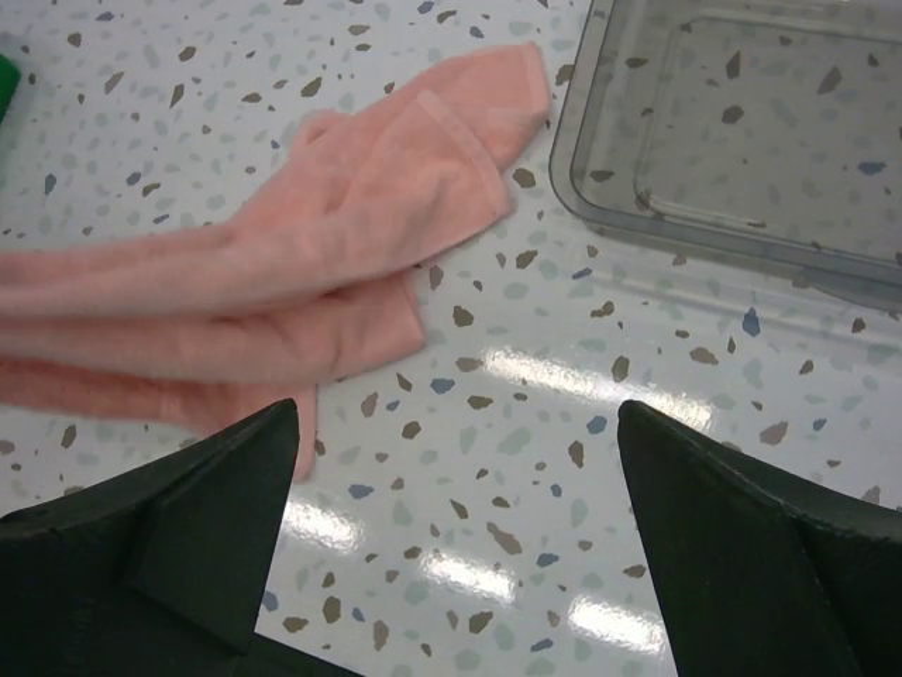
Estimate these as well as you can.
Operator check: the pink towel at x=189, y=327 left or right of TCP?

left

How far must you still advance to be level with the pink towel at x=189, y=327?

~219 mm

